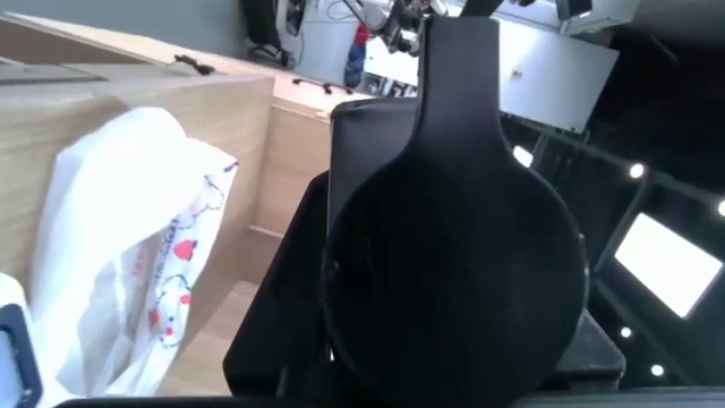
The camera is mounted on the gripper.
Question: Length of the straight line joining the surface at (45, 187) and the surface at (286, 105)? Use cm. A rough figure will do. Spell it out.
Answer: Fifty-two centimetres

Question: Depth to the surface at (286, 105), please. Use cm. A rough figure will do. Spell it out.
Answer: Seventy-six centimetres

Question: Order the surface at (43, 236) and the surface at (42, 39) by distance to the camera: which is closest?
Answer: The surface at (43, 236)

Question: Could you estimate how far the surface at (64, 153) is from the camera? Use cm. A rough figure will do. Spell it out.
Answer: Twenty-nine centimetres

